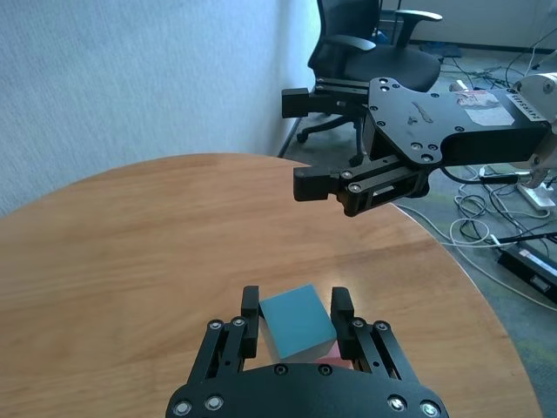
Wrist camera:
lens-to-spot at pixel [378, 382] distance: 0.103 metres.
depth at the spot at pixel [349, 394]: 0.101 metres.
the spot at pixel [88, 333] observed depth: 0.310 metres.
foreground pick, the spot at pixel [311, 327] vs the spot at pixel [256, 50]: The spot at pixel [311, 327].
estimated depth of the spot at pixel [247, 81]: 1.162 metres.
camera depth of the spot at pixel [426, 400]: 0.096 metres.
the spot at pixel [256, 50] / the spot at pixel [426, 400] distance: 1.260 metres.
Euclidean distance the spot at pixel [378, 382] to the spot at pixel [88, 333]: 0.294 metres.
